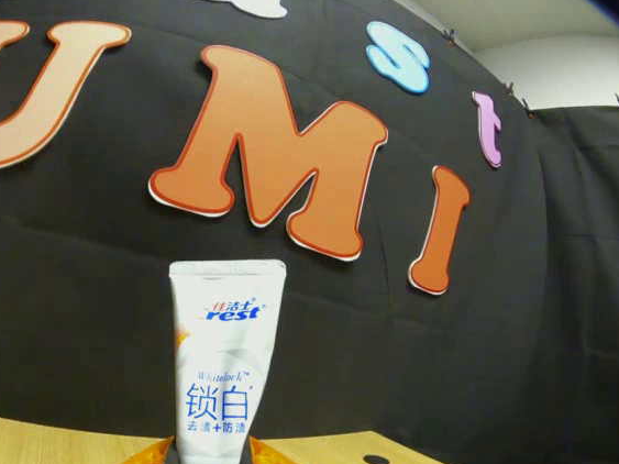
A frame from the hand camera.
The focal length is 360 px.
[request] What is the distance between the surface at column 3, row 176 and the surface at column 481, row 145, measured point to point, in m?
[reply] 1.084 m
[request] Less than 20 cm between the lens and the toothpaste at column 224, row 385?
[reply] Yep
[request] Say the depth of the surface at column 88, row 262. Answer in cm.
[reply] 38.5 cm
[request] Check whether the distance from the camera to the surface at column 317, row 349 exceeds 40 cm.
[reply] Yep
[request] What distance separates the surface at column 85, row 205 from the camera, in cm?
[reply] 38.5 cm
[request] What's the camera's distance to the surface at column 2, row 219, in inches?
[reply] 12.6 in
